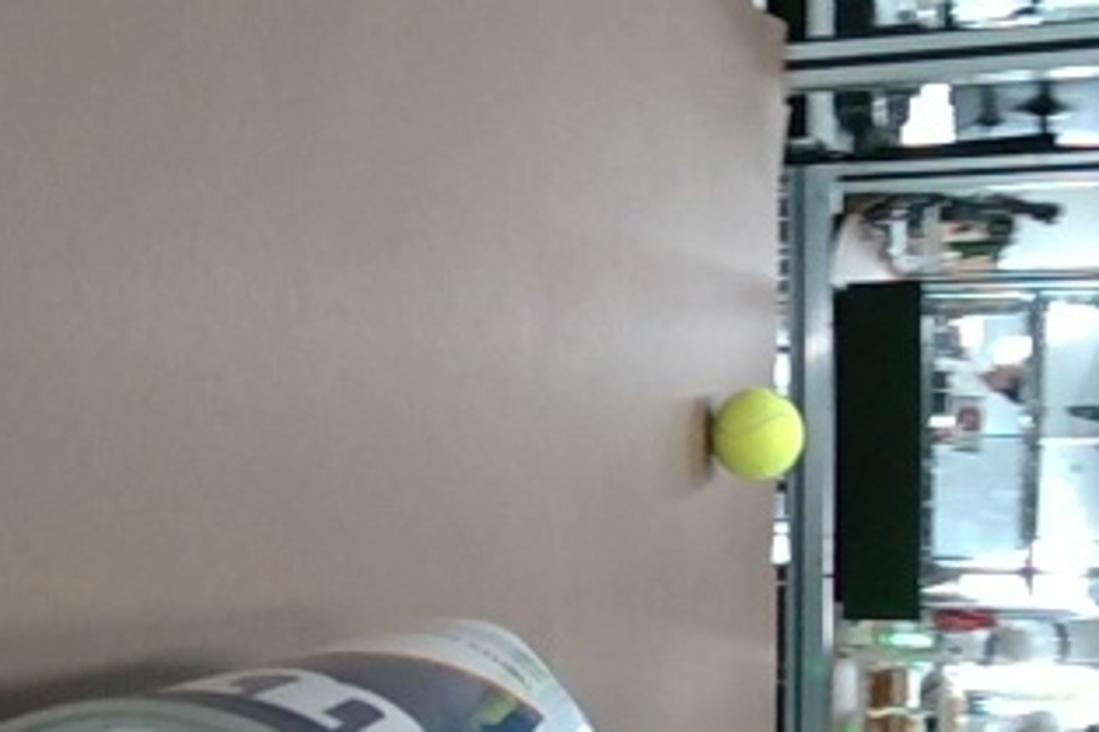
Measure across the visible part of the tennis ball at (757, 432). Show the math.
Real size: about 6.4 cm
Opposite edges: (757, 390), (757, 478)
Size in the image = 478 - 390 = 88 px
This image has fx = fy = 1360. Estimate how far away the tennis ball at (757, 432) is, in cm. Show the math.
Depth = focal length * real size / size in the image = 1360 * 6.4 / 88 = 98.9 cm
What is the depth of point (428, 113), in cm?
46.6
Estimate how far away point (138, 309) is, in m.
0.301
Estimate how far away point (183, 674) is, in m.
0.321
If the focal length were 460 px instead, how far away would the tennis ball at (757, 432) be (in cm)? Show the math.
Depth = focal length * real size / size in the image = 460 * 6.4 / 88 = 33.5 cm
